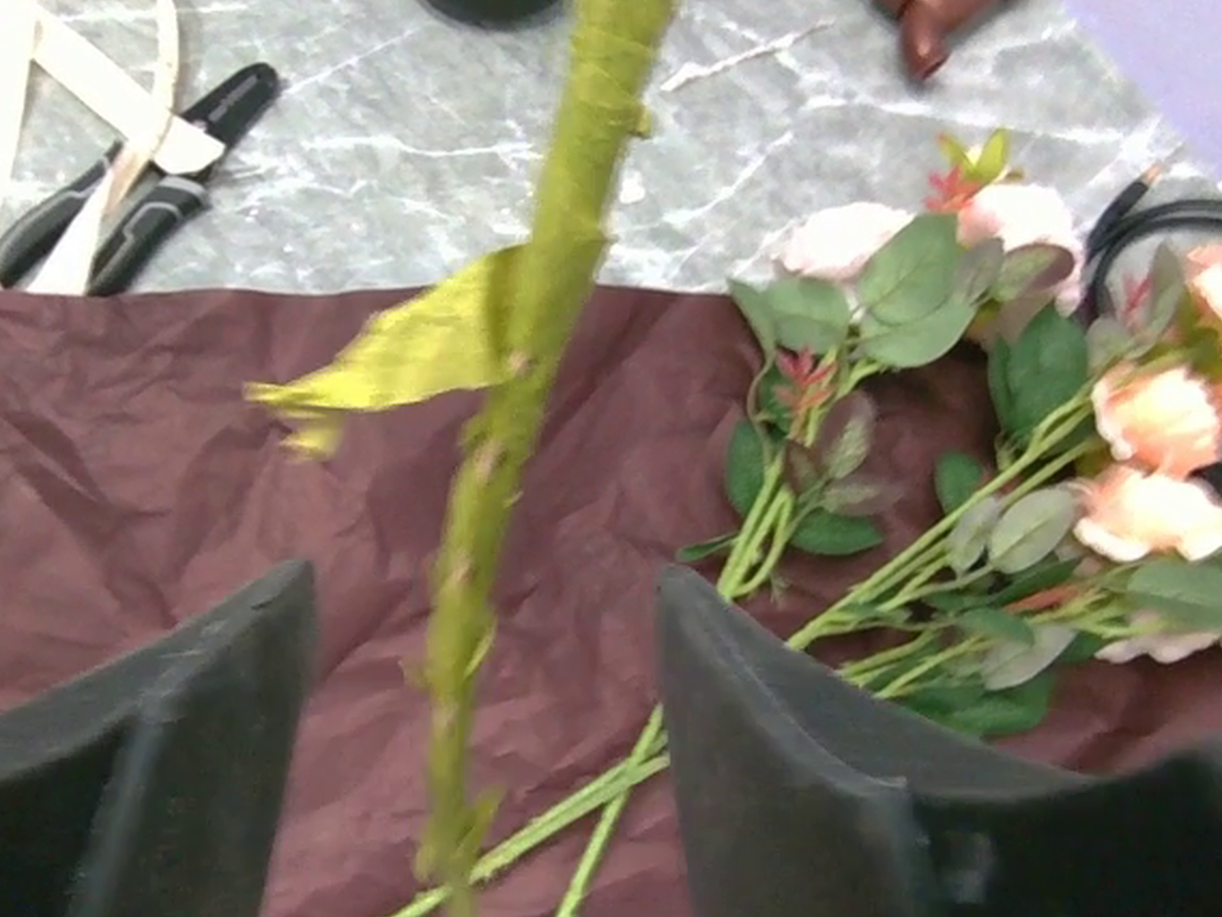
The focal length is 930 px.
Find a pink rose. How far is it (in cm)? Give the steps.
Position in the image: (1152, 409)
Edge pixels: (1095, 418), (1219, 423)
Apparent size = sqrt((1219 - 1095)**2 + (423 - 418)**2) = 124 px
Physical size ~ 4.7 cm
Depth = focal length * physical size / apparent size = 930 * 4.7 / 124 = 35.2 cm
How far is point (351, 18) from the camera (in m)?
0.482
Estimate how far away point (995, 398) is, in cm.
38.5
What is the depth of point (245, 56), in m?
0.473
